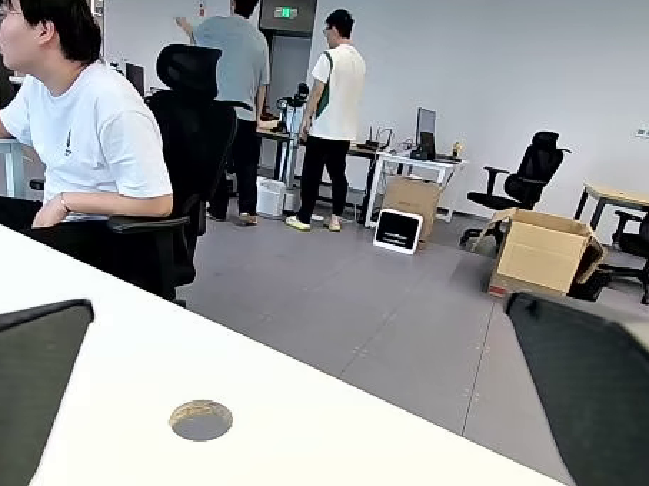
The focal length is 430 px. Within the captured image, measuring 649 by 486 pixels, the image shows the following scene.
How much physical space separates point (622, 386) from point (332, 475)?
0.971 feet

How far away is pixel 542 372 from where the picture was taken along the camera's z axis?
86 millimetres

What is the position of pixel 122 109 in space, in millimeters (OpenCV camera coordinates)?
(-472, -311, 1011)

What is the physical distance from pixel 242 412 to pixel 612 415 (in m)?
0.34

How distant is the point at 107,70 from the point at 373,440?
1070 mm

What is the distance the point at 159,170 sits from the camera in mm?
1079

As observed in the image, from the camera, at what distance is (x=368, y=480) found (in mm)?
317

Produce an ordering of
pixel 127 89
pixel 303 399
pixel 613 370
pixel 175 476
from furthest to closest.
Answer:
pixel 127 89
pixel 303 399
pixel 175 476
pixel 613 370

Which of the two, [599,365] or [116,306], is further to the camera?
[116,306]

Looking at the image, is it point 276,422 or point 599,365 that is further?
point 276,422

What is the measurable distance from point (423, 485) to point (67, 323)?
312mm

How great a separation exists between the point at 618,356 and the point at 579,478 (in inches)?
0.95

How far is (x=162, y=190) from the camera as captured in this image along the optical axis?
3.560ft

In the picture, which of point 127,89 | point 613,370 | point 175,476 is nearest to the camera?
point 613,370

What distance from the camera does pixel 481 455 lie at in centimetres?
35.3

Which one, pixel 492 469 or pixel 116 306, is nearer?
pixel 492 469

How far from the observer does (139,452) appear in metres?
0.31

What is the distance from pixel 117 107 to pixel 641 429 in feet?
3.73

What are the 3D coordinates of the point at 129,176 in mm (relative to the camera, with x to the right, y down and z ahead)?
(-472, -160, 1045)

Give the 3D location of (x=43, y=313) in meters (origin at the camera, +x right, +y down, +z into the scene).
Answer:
(-0.052, 0.013, 0.079)

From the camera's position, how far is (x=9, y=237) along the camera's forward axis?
63.9 cm

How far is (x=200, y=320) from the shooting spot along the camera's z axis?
0.49m

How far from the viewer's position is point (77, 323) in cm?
9.0
